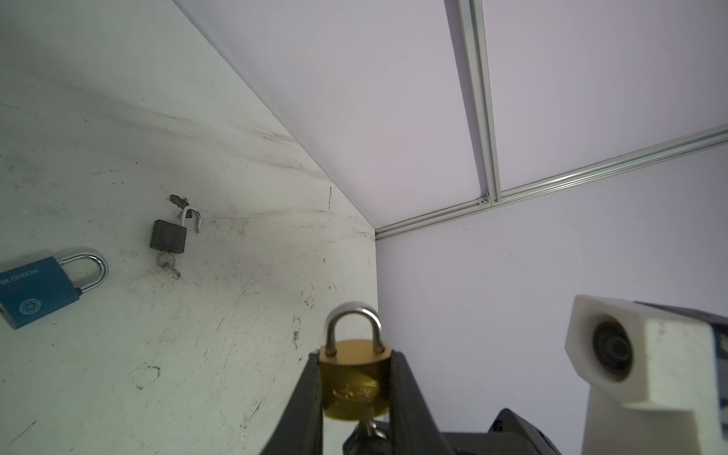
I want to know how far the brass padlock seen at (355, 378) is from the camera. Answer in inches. 3.2
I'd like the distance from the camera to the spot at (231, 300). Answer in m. 0.340
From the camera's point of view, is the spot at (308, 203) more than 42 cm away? yep
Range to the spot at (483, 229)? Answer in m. 0.770
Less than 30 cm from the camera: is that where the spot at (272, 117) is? nope
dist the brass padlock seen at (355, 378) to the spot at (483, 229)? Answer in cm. 78.7
